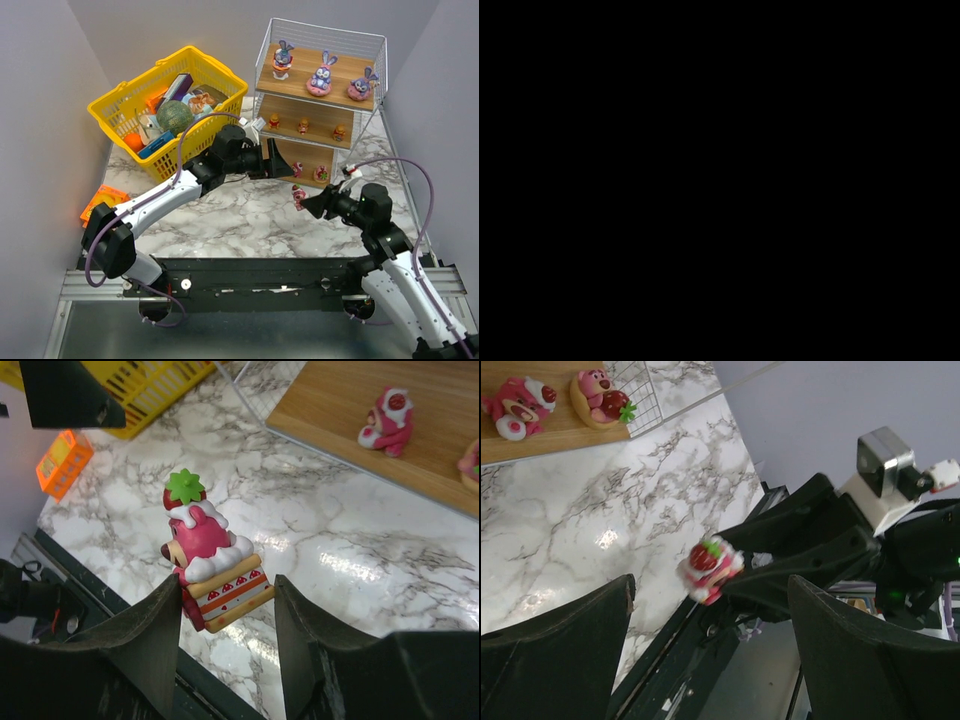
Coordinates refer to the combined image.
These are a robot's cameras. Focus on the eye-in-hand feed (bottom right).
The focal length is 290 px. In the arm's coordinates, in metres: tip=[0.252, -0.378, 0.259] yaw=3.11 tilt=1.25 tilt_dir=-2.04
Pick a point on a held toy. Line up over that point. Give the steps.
Held toy: pixel (709, 569)
Spot straight below the gripper: (531, 585)
Offset right in the picture ~ 0.047 m
Offset up in the picture ~ 0.010 m
Picture right, in the arm's axes = (cos(yaw), sin(yaw)) = (cos(3.11), sin(3.11)) = (-1.000, 0.032)
Picture up, in the arm's axes = (-sin(yaw), cos(yaw)) = (-0.032, -1.000)
Move = offset right * picture right + offset up * picture up = 0.047 * (-1.000, 0.032) + 0.010 * (-0.032, -1.000) = (-0.047, -0.008) m
Target = tip + move = (0.252, -0.378) + (-0.047, -0.008) = (0.205, -0.386) m
Distance to move = sqrt((-0.047)**2 + (-0.008)**2) = 0.048 m
Lined up to begin with (within 0.02 m)? 0.048 >= 0.02, so no
